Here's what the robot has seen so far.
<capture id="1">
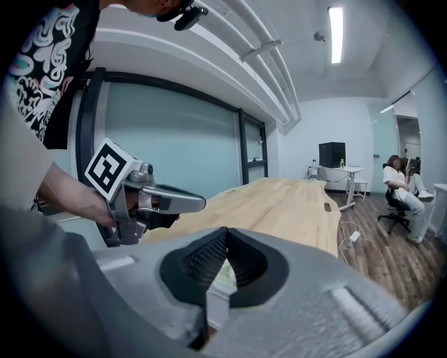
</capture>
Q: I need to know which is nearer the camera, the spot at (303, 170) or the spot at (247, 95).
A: Should be the spot at (247, 95).
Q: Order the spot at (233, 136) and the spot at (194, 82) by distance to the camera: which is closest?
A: Should be the spot at (194, 82).
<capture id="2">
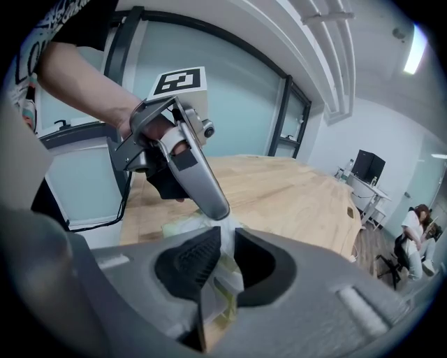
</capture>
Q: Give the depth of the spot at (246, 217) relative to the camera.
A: Looks like 0.23 m.
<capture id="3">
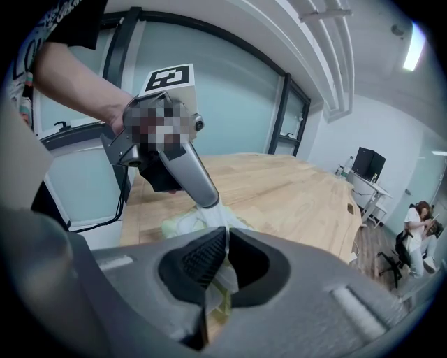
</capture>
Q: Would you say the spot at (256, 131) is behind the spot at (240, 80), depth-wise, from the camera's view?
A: Yes
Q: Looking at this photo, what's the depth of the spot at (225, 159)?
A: 0.59 m.
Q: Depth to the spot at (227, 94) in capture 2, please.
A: The spot at (227, 94) in capture 2 sits about 0.83 m away.
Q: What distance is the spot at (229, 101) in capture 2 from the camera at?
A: 0.87 m from the camera.
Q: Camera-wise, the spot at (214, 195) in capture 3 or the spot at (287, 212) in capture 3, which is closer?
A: It looks like the spot at (214, 195) in capture 3 is nearer.
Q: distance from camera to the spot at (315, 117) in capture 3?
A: Approximately 1.47 m.
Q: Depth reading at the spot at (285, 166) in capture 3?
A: It's roughly 0.64 m from the lens.
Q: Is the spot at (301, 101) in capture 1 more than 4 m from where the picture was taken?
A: No
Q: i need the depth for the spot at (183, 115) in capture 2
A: It's about 0.09 m away.
